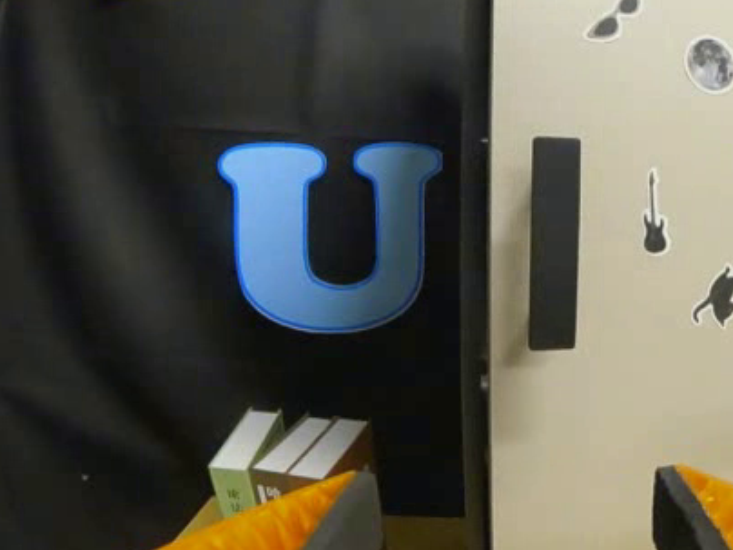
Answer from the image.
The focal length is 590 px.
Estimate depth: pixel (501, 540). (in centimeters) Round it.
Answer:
About 44 centimeters.
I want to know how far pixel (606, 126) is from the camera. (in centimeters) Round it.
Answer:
I'd estimate 37 centimeters.
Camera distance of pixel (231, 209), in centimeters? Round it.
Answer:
It's 85 centimeters away.
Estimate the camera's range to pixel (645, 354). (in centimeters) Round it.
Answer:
That's 40 centimeters.
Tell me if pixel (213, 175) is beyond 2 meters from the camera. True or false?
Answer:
False.
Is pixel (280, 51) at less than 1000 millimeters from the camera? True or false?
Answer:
True.
